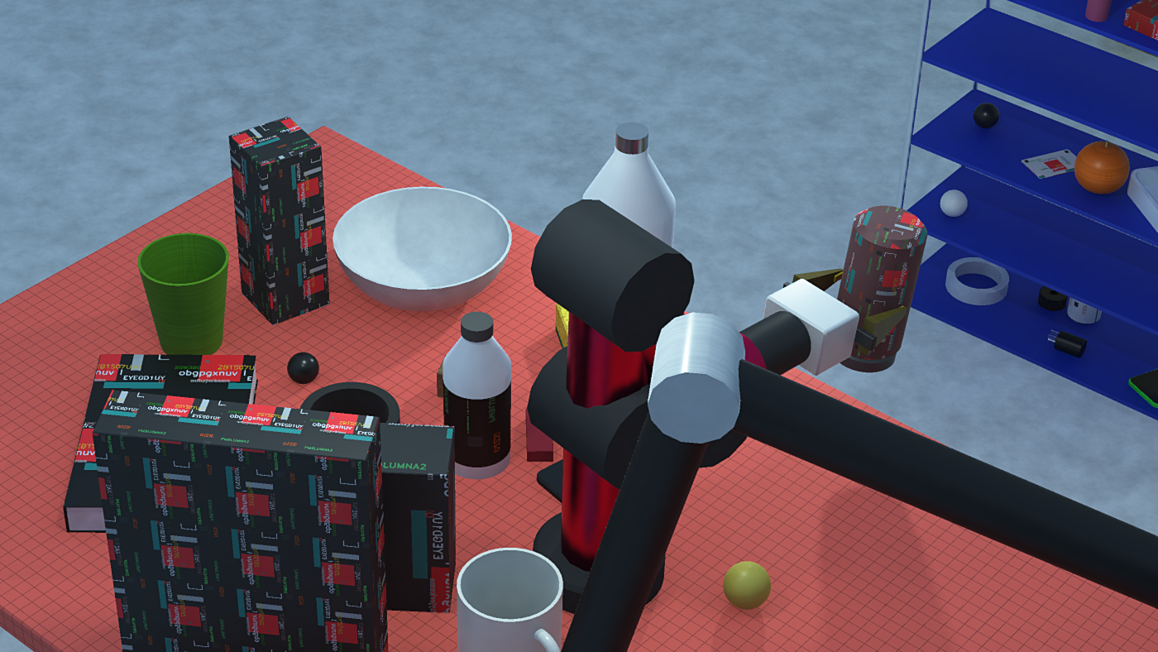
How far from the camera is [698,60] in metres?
4.22

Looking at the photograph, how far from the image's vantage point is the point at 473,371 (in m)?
2.06

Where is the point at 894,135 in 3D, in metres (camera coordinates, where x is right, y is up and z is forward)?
(0.569, 0.344, 4.032)

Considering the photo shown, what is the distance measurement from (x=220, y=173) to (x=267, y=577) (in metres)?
2.14

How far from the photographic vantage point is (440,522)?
1921mm

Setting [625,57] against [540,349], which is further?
[625,57]

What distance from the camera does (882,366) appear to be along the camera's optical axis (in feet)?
7.03

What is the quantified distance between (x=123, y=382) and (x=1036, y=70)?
65.93 inches

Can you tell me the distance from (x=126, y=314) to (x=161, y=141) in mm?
1681

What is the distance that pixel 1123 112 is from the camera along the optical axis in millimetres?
3254

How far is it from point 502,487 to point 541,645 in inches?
11.49

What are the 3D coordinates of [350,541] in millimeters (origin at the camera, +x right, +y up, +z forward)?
(-183, -172, 1789)

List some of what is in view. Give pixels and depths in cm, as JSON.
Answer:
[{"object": "ball", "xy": [747, 585], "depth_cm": 197.4}, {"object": "jar", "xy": [882, 276], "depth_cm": 207.3}]

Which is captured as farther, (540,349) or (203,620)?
(540,349)

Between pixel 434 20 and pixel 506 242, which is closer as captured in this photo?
pixel 506 242

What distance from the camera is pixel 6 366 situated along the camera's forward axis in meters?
2.25

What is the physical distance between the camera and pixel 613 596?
1.58m

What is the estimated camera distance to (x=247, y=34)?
13.974 ft
